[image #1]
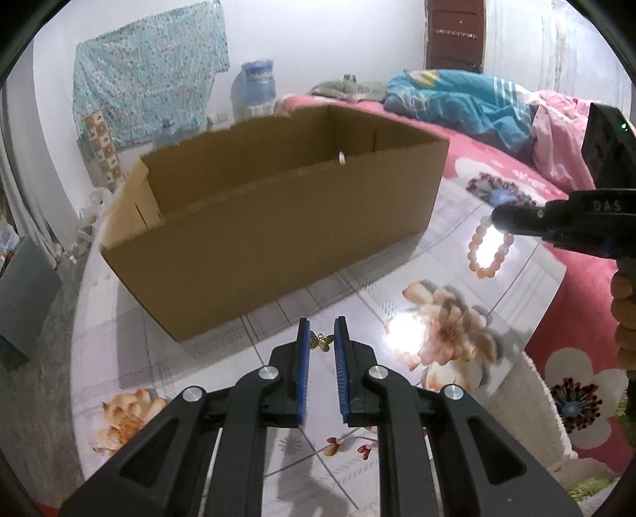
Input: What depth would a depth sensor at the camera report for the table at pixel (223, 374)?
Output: About 16.6 centimetres from the camera.
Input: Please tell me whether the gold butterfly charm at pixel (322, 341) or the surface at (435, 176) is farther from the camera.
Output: My answer is the surface at (435, 176).
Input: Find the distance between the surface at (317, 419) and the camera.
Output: It's about 14.3 centimetres away.
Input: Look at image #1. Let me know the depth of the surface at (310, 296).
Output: 21.4 centimetres, roughly.
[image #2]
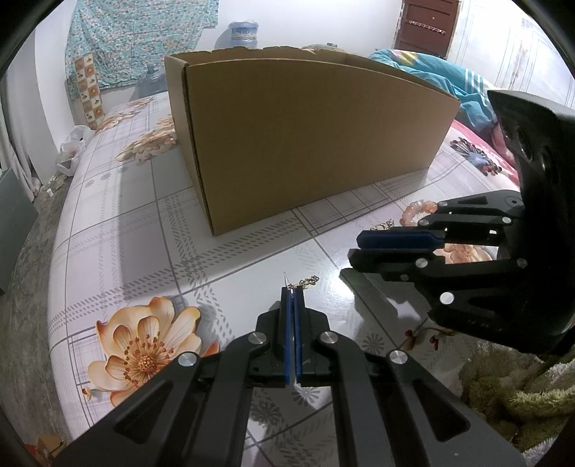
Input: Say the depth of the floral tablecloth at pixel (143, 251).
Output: Approximately 13.8 centimetres.
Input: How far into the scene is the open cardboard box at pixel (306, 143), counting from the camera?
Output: 12.8 centimetres from the camera.
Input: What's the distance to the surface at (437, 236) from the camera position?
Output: The depth is 10.7 centimetres.
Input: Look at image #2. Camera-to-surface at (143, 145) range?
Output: It's 23.1 centimetres away.
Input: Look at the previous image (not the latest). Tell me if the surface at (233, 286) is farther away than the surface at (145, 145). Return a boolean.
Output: False
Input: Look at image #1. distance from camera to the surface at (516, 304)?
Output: Maybe 18.8 centimetres.
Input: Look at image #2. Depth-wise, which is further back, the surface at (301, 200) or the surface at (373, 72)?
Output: The surface at (301, 200) is more distant.
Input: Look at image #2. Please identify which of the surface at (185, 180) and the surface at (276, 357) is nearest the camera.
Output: That would be the surface at (276, 357).
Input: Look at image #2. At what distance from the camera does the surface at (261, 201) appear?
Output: Around 15.1 centimetres.
